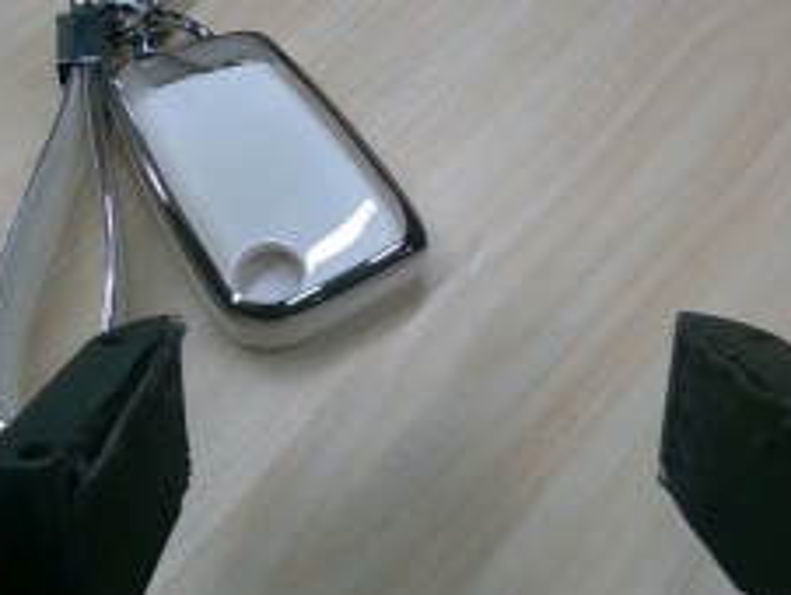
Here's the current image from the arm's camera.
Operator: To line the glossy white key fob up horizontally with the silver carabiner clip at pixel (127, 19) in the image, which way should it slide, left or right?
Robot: Left
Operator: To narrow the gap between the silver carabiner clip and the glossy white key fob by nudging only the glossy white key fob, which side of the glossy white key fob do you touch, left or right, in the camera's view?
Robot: Right
